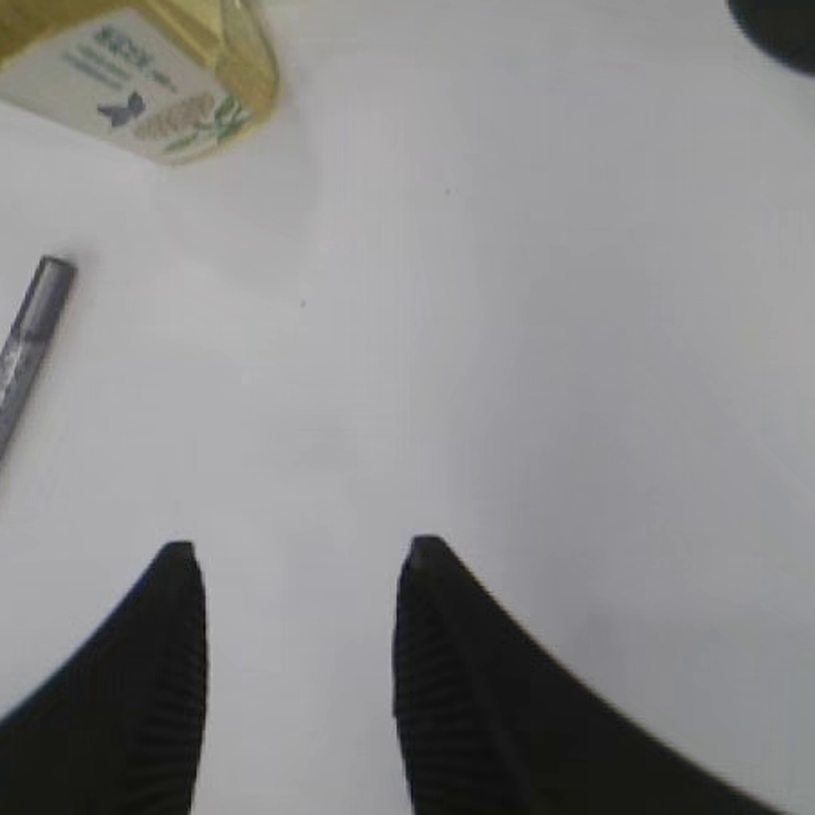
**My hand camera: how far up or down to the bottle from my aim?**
55 millimetres up

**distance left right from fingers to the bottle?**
43 millimetres left

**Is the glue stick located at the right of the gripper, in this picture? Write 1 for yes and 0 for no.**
0

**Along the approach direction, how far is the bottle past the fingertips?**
approximately 139 millimetres

